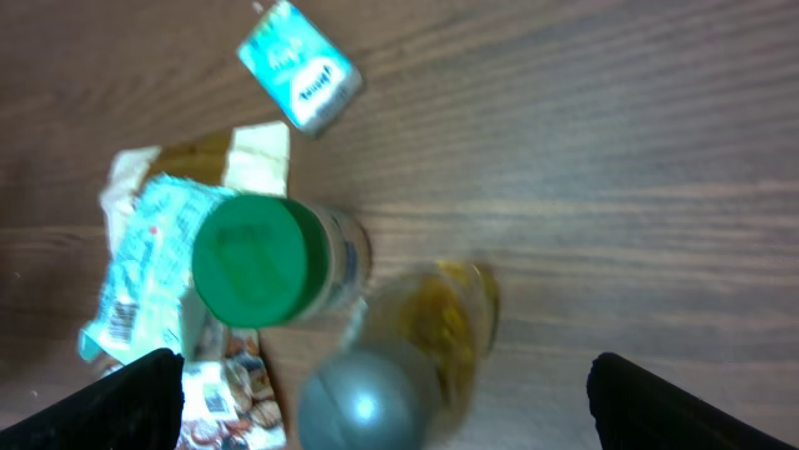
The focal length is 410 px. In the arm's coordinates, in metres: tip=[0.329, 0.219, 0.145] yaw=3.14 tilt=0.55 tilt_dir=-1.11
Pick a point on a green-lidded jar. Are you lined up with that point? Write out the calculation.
Green-lidded jar: at (281, 249)
Where the gripper would land: (395, 371)
Offset right in the picture ≈ -0.075 m
Offset up in the picture ≈ 0.028 m
Picture right, in the arm's axes = (cos(yaw), sin(yaw)) = (cos(3.14), sin(3.14)) = (-1.000, 0.002)
Picture up, in the arm's axes = (-sin(yaw), cos(yaw)) = (-0.002, -1.000)
Move = offset right * picture right + offset up * picture up = -0.075 * (-1.000, 0.002) + 0.028 * (-0.002, -1.000) = (0.075, -0.028) m
New position = tip + move = (0.329, 0.219) + (0.075, -0.028) = (0.404, 0.191) m
Length of the move = sqrt(0.075^2 + (-0.028)^2) = 0.080 m
Lined up (within 0.02 m)? 0.080 >= 0.02, so no
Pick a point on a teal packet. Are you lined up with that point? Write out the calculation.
Teal packet: at (312, 80)
Where the gripper would land: (395, 371)
Offset right in the picture ≈ -0.091 m
Offset up in the picture ≈ 0.133 m
Picture right, in the arm's axes = (cos(yaw), sin(yaw)) = (cos(3.14), sin(3.14)) = (-1.000, 0.002)
Picture up, in the arm's axes = (-sin(yaw), cos(yaw)) = (-0.002, -1.000)
Move = offset right * picture right + offset up * picture up = -0.091 * (-1.000, 0.002) + 0.133 * (-0.002, -1.000) = (0.091, -0.133) m
New position = tip + move = (0.329, 0.219) + (0.091, -0.133) = (0.420, 0.086) m
Length of the move = sqrt(0.091^2 + (-0.133)^2) = 0.161 m
Lined up (within 0.02 m)? 0.161 >= 0.02, so no
